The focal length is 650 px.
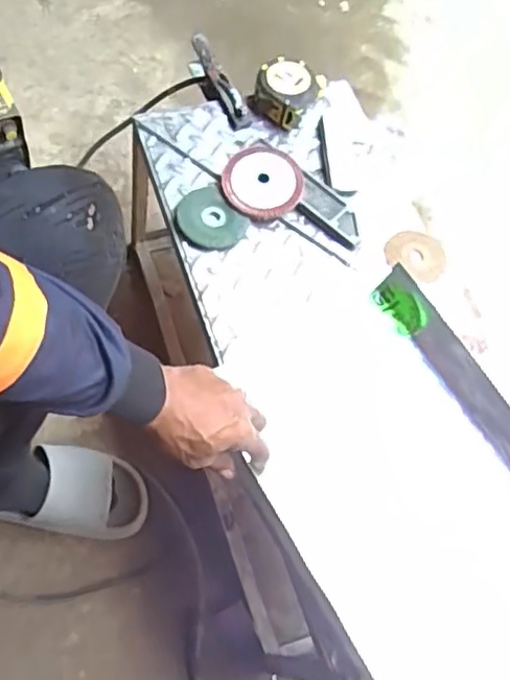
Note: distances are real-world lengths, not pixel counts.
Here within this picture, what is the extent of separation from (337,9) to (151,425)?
1.215 meters

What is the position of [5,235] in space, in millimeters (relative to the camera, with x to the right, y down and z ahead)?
(-178, -74, 439)

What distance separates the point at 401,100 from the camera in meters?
1.435

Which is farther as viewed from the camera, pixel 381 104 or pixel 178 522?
pixel 381 104

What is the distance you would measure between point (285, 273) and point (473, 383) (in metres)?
0.236

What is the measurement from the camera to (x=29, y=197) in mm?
448

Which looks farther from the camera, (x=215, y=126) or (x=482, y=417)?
(x=215, y=126)

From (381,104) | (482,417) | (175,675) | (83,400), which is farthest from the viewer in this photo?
(381,104)

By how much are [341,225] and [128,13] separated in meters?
0.822

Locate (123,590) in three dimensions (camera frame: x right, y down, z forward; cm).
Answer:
(-18.0, 33.6, 85.5)

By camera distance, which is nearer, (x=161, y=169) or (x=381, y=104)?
(x=161, y=169)

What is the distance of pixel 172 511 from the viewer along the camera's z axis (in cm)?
89.5

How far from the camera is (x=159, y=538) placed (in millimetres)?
885

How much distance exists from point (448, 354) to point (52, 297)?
18.17 inches

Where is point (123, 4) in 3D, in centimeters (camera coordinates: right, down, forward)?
(-27.6, -68.9, 130.1)

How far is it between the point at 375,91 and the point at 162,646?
110.0 cm

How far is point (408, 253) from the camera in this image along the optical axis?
0.791 m

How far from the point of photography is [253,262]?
75.7cm

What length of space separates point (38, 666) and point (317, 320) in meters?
0.557

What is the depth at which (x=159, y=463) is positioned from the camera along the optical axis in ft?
3.145

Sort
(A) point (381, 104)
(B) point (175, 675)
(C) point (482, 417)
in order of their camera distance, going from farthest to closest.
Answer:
(A) point (381, 104) → (B) point (175, 675) → (C) point (482, 417)

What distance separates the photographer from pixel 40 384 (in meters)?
0.421

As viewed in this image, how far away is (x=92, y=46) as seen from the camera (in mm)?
1246
